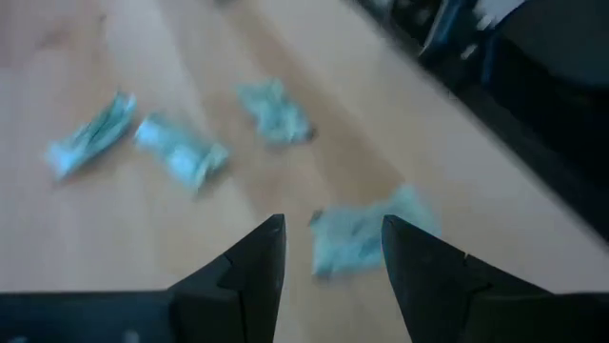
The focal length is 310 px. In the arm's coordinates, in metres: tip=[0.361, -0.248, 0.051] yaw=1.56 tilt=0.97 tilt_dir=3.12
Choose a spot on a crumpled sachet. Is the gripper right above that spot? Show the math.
Crumpled sachet: pixel (362, 236)
Going straight down, the gripper lands at: (329, 262)
Offset right in the picture ≈ 0.015 m
Offset up in the picture ≈ 0.012 m
Picture right, in the arm's axes = (cos(yaw), sin(yaw)) = (cos(1.56), sin(1.56)) = (0.011, 1.000)
Picture up, in the arm's axes = (-sin(yaw), cos(yaw)) = (-1.000, 0.011)
Move = offset right × picture right + offset up × picture up = 0.015 × (0.011, 1.000) + 0.012 × (-1.000, 0.011) = (-0.012, 0.015) m
Target = tip + move = (0.361, -0.248) + (-0.012, 0.015) = (0.349, -0.233) m
Distance to move = √((-0.012)² + 0.015²) = 0.019 m
Lined up (within 0.02 m)? 0.019 < 0.02, so yes
